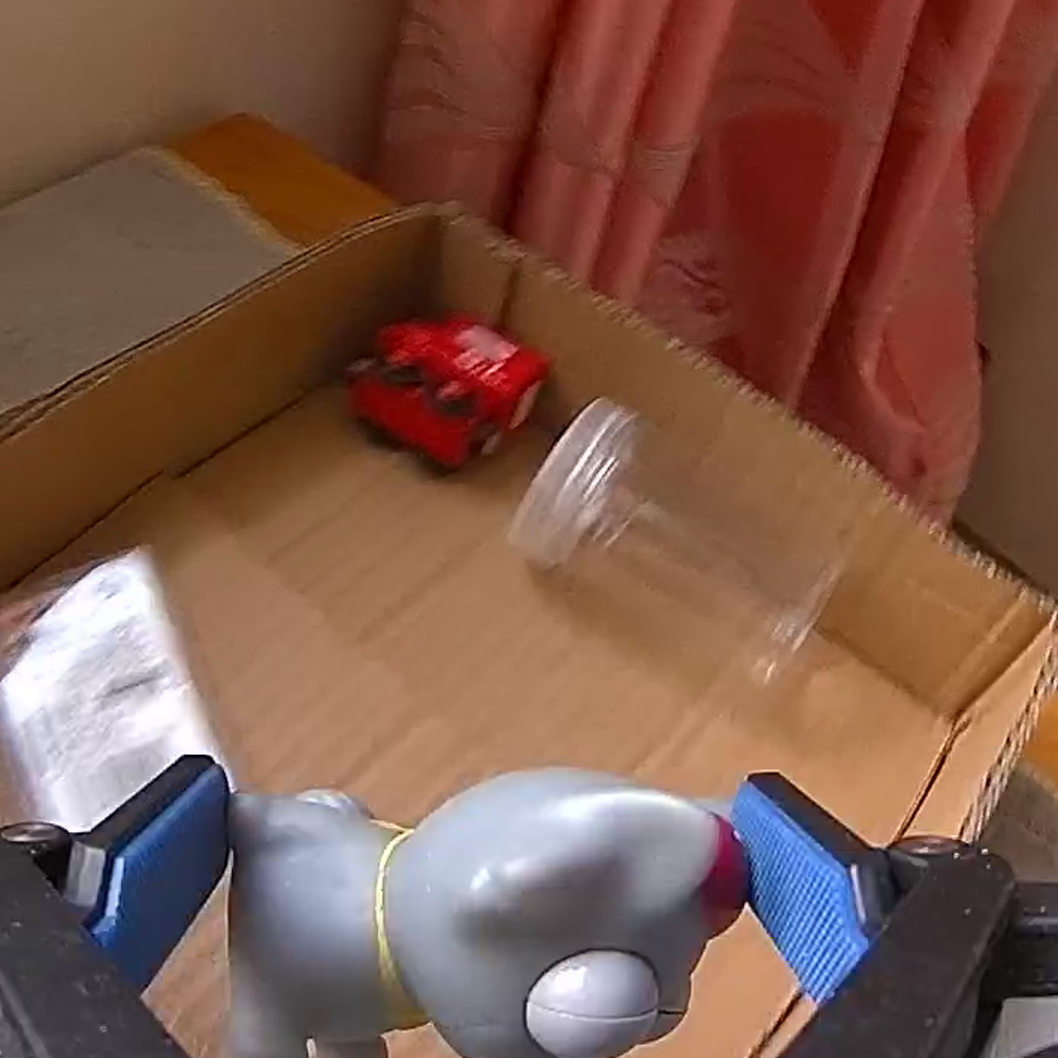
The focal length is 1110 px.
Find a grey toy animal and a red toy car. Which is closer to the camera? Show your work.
Grey toy animal: at (477, 924), depth ≈ 10.9 cm
Red toy car: at (449, 389), depth ≈ 35.0 cm
Comparison: 10.9 < 35.0
Closer: grey toy animal
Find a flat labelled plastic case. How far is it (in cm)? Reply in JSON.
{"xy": [88, 682], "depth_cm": 27.9}
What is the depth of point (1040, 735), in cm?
36.1
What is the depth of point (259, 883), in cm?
12.4
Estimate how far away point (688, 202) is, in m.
0.705
